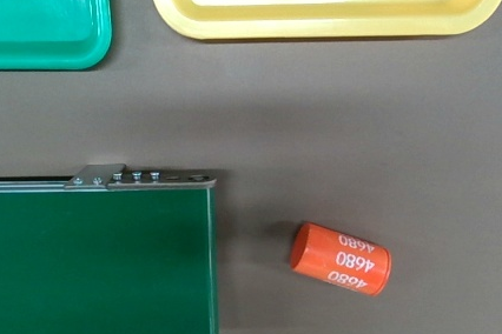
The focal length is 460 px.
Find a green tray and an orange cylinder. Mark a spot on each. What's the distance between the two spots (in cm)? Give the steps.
Green tray: pixel (43, 266), depth: about 36.6 cm
Orange cylinder: pixel (325, 254), depth: about 39.5 cm
Difference across the image: about 23.3 cm
Depth difference = 39.5 - 36.6 = 2.9 cm
Total distance = sqrt(difference across the image^2 + depth difference^2) = sqrt(23.3^2 + 2.9^2) = 23.5 cm
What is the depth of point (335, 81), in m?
0.385
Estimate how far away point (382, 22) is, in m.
0.350
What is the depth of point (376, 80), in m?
0.384
